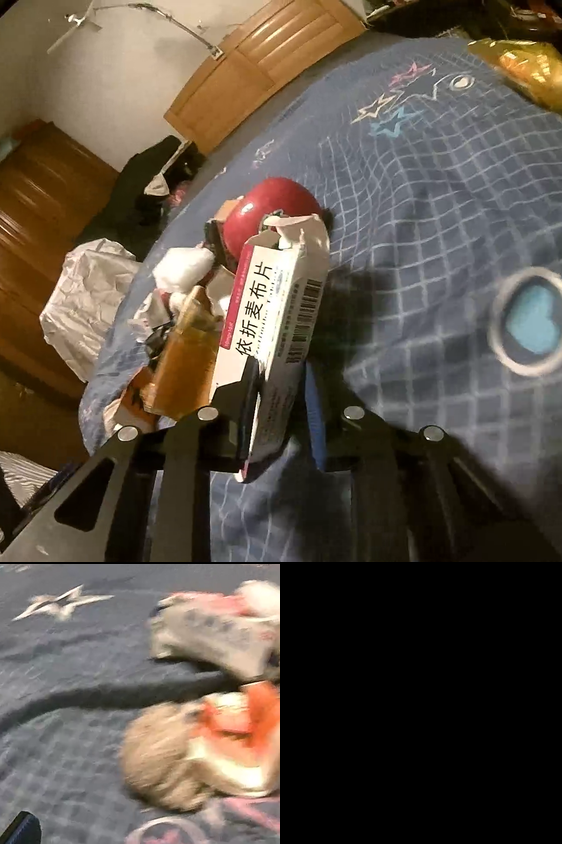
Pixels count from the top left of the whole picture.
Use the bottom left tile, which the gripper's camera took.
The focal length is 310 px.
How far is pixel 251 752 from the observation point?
19.5 cm

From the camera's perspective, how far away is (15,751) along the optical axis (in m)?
0.21

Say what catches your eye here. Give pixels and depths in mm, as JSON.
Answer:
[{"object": "white wipes pack", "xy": [215, 639], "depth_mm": 249}, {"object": "blue checked bed cover", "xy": [14, 710], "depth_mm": 222}, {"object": "grey yarn ball", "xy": [159, 764], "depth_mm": 161}]

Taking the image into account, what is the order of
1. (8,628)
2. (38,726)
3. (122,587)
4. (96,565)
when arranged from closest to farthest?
1. (38,726)
2. (8,628)
3. (122,587)
4. (96,565)

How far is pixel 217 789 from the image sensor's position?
0.576 feet

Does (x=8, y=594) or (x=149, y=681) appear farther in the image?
(x=8, y=594)

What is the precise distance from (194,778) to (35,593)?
1.467ft

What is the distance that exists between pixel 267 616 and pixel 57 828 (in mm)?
249

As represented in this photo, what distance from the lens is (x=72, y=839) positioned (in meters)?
0.16

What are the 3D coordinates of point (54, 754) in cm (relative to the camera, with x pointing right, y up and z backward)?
(-6.1, -3.5, -21.0)

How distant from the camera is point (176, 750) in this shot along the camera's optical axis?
0.16 m

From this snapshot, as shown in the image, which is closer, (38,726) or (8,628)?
(38,726)

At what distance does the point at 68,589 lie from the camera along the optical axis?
480 millimetres

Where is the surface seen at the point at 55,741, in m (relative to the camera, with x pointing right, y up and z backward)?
(-0.063, -0.026, -0.219)

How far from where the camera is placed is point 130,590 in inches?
17.73

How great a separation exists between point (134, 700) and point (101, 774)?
0.224 feet

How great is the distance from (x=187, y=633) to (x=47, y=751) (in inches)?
5.94

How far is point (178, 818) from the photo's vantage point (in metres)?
0.17
